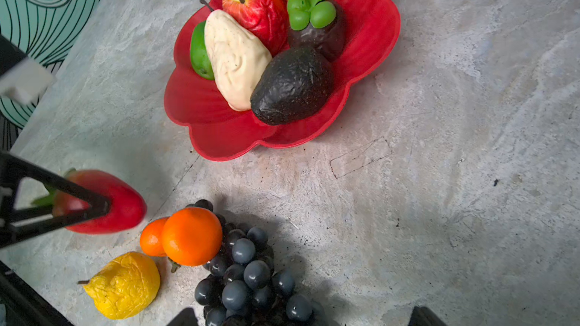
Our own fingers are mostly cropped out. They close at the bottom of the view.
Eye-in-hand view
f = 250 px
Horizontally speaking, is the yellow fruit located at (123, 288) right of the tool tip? No
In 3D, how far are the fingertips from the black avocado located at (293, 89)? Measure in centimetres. Approximately 17.2 centimetres.
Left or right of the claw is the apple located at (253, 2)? My answer: left.
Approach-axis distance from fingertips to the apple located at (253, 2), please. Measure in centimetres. Approximately 24.0 centimetres.
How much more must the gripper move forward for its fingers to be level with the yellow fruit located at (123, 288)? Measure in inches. That'd be 4.0 inches.
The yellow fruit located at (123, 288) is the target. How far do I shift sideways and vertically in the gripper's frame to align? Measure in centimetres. Move the gripper 16.0 centimetres to the left and 9.9 centimetres down.
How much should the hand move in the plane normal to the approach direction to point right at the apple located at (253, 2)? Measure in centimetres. In the end effector's frame, pointing the fingers straight at the apple located at (253, 2) calls for a shift of 4.6 centimetres to the left and 11.9 centimetres up.
